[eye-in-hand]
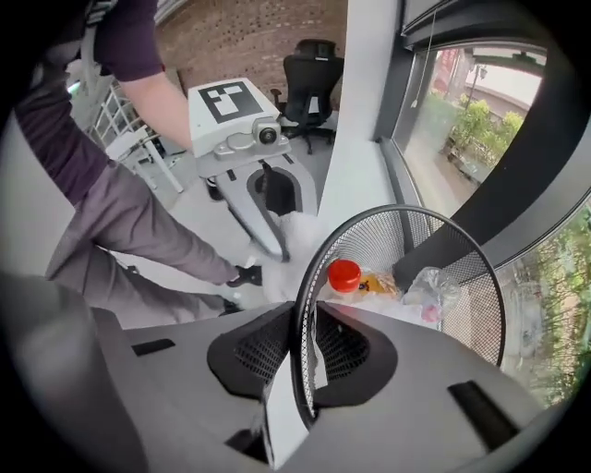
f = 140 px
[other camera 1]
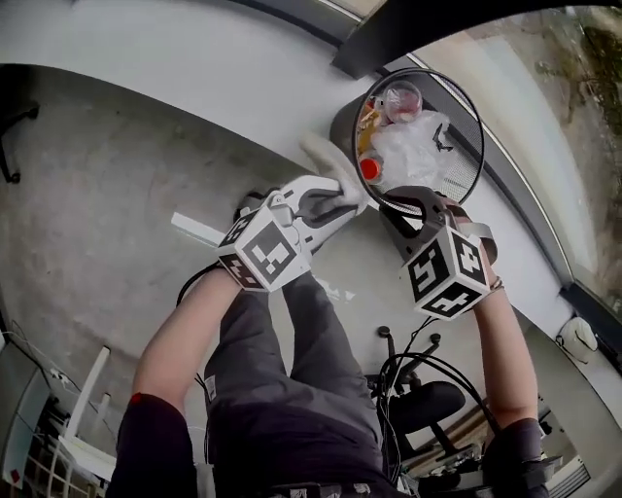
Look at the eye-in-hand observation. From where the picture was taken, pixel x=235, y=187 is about 112mm away.
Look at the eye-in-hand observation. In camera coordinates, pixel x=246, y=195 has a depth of 113mm.
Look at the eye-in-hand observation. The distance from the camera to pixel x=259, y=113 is 105mm.
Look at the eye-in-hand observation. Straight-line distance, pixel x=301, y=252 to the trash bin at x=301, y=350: 84mm.
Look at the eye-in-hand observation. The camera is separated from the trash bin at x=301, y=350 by 98mm.
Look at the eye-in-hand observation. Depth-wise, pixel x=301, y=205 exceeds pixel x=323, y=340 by 31mm.
